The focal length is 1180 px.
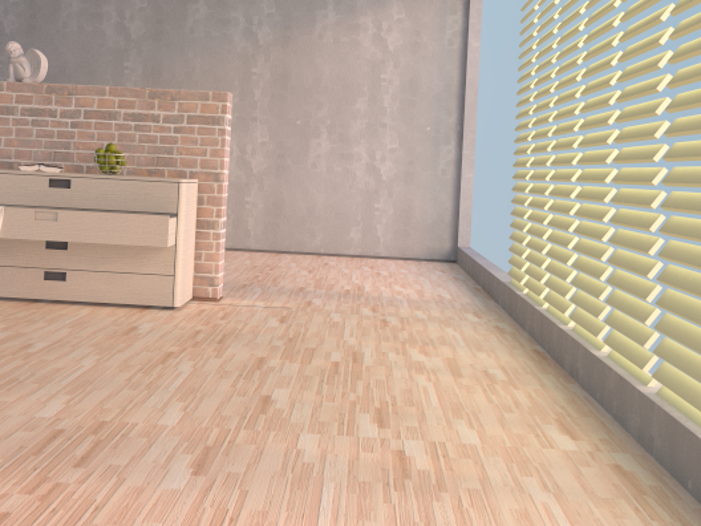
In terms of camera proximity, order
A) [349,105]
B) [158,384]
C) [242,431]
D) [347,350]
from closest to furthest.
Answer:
1. [242,431]
2. [158,384]
3. [347,350]
4. [349,105]

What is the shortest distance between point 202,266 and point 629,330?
287cm

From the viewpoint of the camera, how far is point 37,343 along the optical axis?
431 cm

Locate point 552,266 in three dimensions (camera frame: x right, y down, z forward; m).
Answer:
(0.85, 0.01, 4.98)

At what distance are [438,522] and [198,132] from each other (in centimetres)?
379

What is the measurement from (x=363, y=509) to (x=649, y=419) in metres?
1.01

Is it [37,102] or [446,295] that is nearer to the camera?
[37,102]

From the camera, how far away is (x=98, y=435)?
2.95 metres

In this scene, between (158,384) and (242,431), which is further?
(158,384)

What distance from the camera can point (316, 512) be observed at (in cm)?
241

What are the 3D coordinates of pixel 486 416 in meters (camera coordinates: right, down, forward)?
(0.39, 0.44, 3.47)

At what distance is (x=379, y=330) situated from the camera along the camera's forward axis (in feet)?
17.1

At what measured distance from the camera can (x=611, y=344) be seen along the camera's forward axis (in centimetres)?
373

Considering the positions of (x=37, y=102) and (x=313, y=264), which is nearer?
(x=37, y=102)

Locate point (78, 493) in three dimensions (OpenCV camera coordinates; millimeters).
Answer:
(-556, 469, 2433)

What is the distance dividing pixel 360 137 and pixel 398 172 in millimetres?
418

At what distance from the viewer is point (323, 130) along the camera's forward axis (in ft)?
31.1

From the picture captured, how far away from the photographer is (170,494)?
8.09ft

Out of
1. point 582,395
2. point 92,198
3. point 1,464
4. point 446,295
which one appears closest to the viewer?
point 1,464

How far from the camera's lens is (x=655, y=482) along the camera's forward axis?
2812mm

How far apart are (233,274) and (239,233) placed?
2103mm

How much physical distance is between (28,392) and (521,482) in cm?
149

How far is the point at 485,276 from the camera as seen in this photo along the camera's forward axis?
729cm
